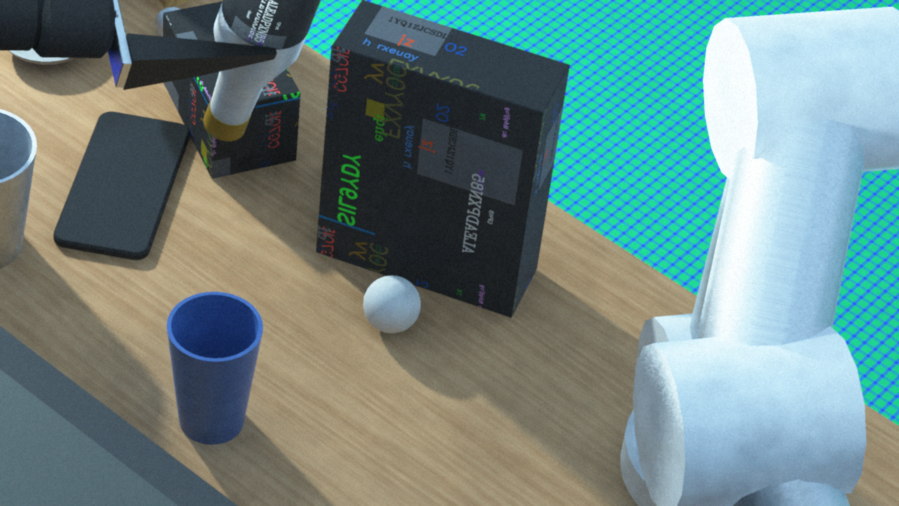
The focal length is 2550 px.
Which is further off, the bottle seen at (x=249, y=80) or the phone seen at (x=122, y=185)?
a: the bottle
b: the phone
b
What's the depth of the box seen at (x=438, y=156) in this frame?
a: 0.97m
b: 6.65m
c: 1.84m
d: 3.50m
c
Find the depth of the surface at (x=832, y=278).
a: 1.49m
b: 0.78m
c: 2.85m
a
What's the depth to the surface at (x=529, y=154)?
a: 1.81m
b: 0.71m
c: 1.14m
a
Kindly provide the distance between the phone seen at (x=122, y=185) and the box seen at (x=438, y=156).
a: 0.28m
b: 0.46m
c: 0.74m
a
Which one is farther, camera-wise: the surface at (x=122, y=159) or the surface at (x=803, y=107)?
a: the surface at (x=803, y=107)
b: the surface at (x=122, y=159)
b
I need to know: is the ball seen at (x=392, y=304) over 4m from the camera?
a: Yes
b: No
b
